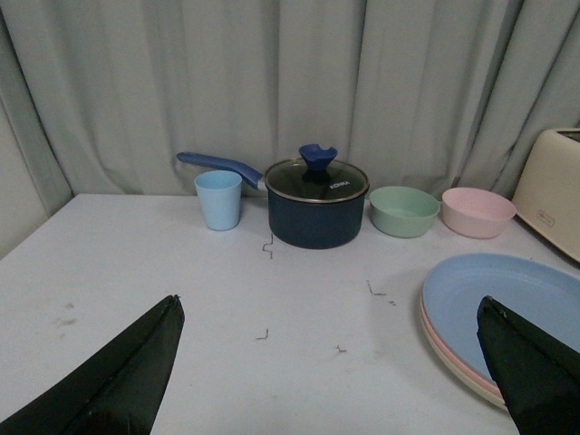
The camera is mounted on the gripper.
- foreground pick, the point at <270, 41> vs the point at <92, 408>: the point at <92, 408>
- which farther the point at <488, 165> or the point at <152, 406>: the point at <488, 165>
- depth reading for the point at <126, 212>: 67.5cm
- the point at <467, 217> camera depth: 60.0cm
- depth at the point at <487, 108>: 61.2cm
